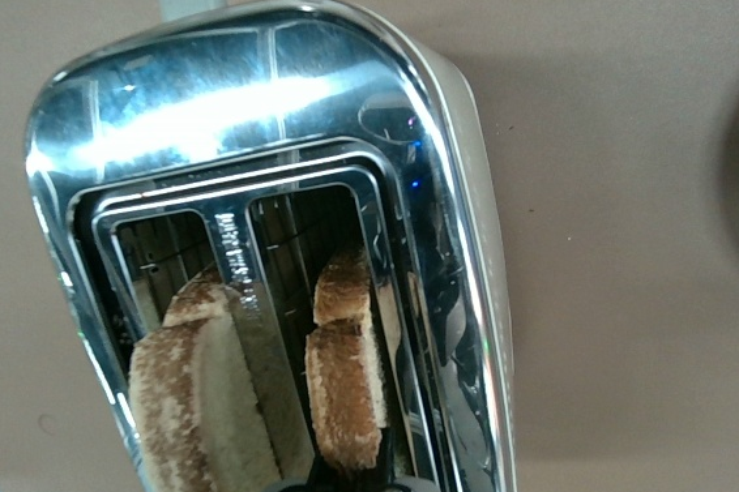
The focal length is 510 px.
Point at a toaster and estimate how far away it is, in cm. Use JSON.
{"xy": [239, 140], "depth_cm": 15.2}
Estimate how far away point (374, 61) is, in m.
0.14
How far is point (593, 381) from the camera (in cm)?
35.1
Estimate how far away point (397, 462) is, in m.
0.18
